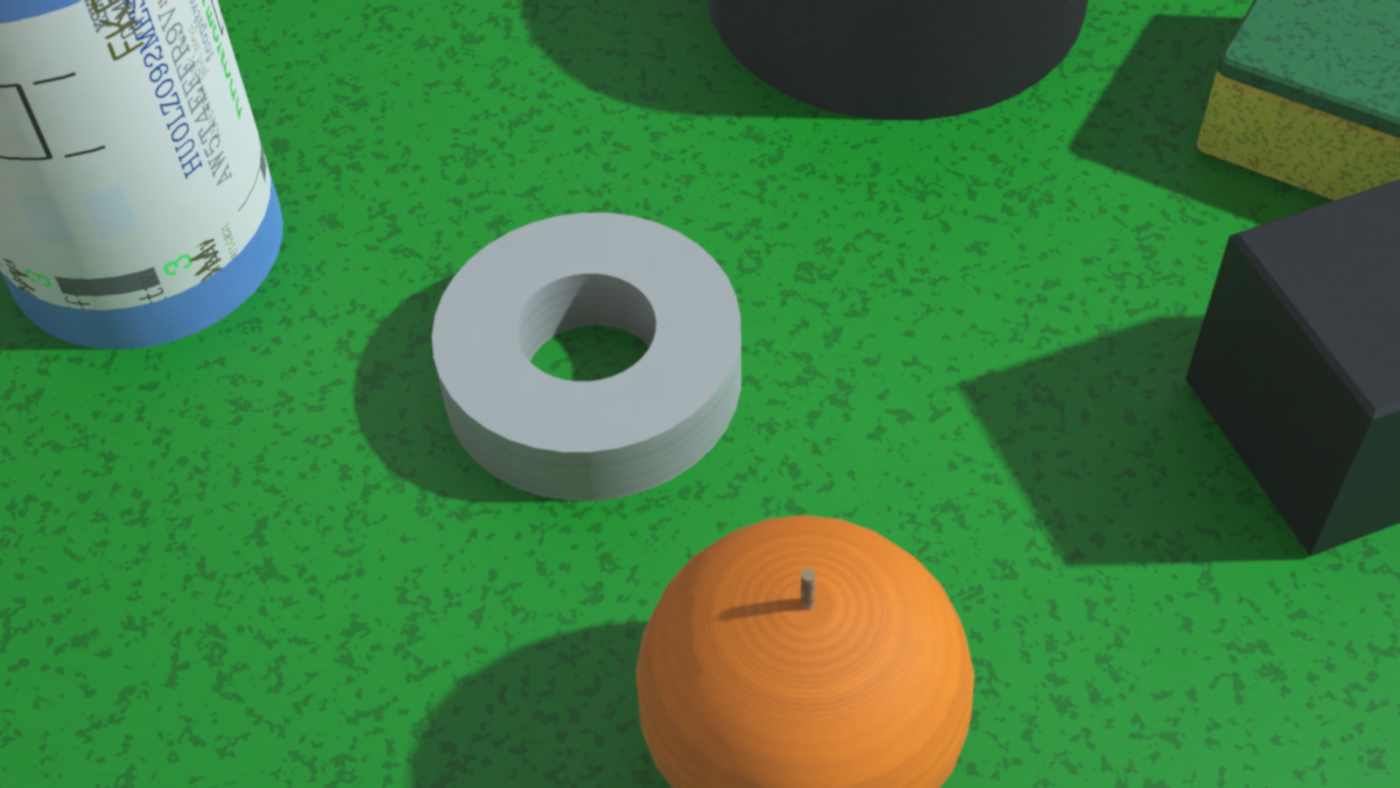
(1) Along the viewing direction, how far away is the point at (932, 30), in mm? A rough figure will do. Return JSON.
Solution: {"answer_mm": 452}
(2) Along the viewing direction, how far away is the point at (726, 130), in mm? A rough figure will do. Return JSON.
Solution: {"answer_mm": 477}
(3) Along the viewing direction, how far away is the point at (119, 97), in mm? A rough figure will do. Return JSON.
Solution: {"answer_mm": 380}
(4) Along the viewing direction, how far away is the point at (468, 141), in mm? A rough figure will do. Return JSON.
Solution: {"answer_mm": 477}
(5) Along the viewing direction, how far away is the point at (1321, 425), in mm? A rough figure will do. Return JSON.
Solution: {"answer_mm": 370}
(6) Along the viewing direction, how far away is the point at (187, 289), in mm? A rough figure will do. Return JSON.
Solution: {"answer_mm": 428}
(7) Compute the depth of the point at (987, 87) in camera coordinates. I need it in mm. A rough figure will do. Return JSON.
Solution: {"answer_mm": 473}
